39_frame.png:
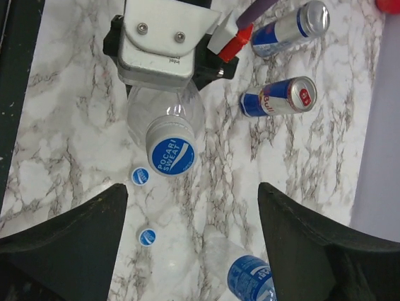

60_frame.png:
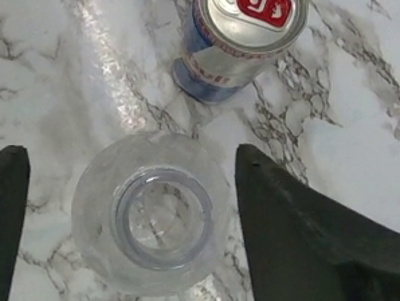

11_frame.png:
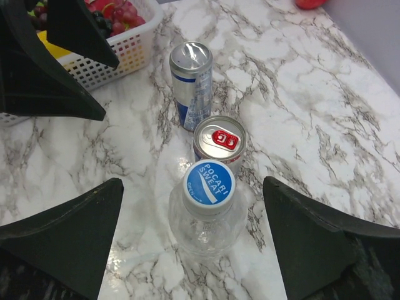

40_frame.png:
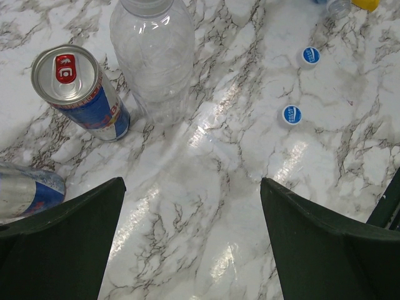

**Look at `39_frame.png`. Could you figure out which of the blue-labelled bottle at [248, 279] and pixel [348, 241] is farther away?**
blue-labelled bottle at [248, 279]

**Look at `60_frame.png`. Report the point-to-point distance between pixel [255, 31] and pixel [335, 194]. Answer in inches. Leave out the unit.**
6.8

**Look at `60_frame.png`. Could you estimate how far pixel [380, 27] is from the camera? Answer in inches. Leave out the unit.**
15.3

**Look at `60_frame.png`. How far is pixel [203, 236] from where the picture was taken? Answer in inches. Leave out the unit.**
6.1

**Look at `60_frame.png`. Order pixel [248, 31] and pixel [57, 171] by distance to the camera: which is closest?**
pixel [248, 31]

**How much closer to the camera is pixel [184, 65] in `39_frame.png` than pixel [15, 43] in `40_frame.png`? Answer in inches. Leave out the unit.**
6.9

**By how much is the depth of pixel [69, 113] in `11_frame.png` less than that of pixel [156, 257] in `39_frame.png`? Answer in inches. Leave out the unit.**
8.9

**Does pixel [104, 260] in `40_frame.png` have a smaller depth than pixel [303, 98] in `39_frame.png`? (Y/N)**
Y.

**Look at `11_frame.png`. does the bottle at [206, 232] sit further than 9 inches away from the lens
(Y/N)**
N.

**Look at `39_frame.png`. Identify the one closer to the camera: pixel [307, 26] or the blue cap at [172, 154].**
blue cap at [172, 154]

